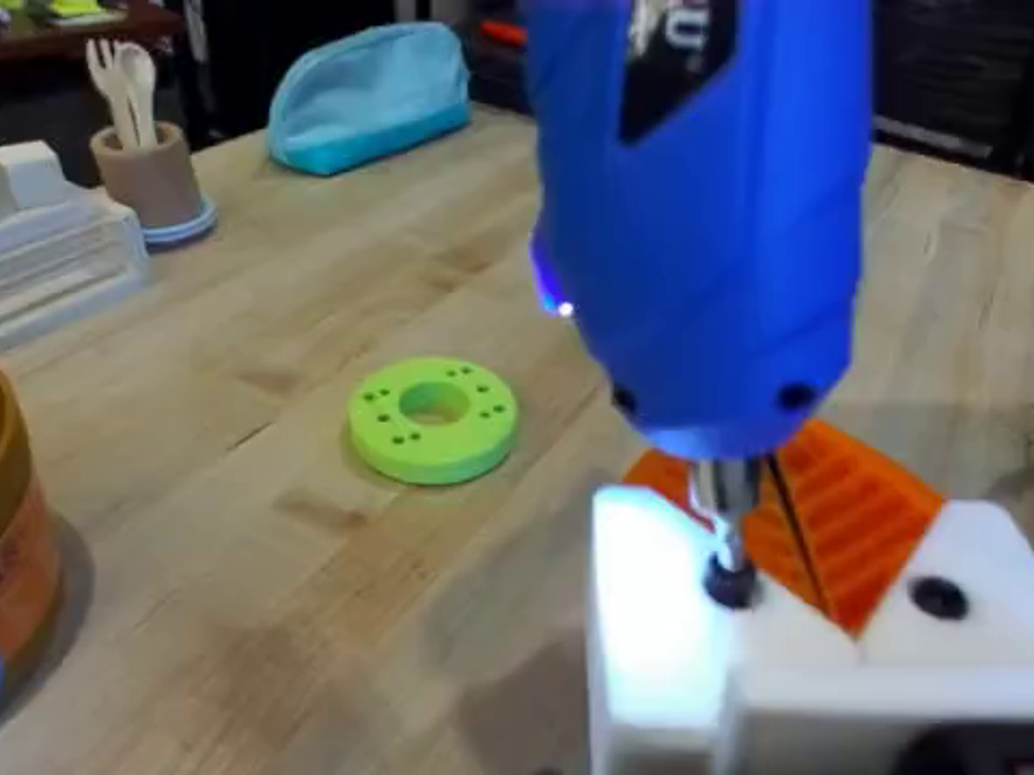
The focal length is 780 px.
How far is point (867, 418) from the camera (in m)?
0.471
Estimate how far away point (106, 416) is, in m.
0.415
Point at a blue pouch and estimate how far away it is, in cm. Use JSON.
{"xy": [373, 89], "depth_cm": 69.4}
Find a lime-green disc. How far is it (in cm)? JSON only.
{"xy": [429, 407], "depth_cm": 43.4}
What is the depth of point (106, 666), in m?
0.304
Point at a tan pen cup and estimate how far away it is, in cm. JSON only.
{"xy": [147, 173], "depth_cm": 52.5}
